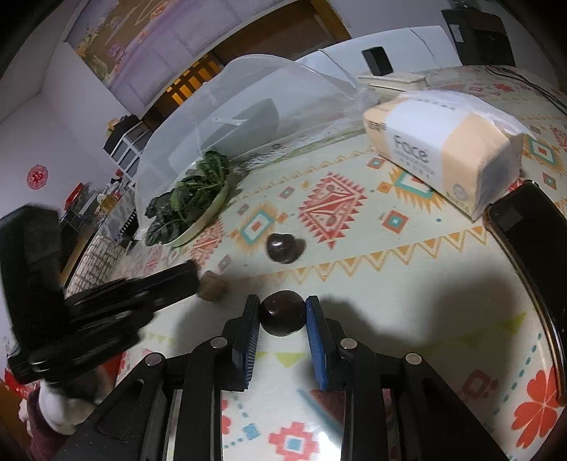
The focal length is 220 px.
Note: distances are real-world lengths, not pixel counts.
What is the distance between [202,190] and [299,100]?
199 mm

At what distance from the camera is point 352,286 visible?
0.145m

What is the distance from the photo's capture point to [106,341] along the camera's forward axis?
0.258ft

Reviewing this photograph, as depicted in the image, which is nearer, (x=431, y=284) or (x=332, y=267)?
(x=431, y=284)

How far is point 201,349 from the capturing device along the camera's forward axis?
7.3 cm

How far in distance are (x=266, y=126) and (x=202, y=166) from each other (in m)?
0.125

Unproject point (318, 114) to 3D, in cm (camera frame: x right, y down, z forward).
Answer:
(5.5, -18.6, 26.8)

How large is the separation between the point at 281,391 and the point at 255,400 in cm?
2.4

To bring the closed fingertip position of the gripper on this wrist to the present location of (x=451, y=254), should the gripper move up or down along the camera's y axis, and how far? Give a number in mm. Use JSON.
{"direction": "up", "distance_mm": 30}

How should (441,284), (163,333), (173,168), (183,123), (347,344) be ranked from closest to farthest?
(347,344) → (441,284) → (163,333) → (183,123) → (173,168)

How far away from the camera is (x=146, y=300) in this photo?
0.126 m

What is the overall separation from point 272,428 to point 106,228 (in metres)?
1.684

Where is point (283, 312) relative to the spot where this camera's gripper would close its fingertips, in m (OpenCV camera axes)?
(0.001, -0.001, -0.019)

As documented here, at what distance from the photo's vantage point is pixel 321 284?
6.30 inches

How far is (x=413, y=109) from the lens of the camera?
12.7cm

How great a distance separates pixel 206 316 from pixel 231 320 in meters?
0.125

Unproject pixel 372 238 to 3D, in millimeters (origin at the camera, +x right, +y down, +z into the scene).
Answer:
(72, -5, 158)

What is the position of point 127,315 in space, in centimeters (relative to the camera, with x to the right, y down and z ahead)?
(-9.2, 4.2, 10.3)

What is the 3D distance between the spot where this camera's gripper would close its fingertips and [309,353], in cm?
4.0

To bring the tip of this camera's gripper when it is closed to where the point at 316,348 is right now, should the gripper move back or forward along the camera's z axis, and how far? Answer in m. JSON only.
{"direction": "back", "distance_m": 0.047}

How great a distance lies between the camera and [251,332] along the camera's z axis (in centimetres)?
8.8

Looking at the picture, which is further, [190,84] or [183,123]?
[190,84]

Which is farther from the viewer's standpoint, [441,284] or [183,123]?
[183,123]

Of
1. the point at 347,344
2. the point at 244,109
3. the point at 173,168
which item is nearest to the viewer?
the point at 347,344

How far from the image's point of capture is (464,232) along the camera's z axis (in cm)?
11.4

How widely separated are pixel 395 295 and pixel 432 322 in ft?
0.103

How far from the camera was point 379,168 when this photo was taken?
0.655 feet
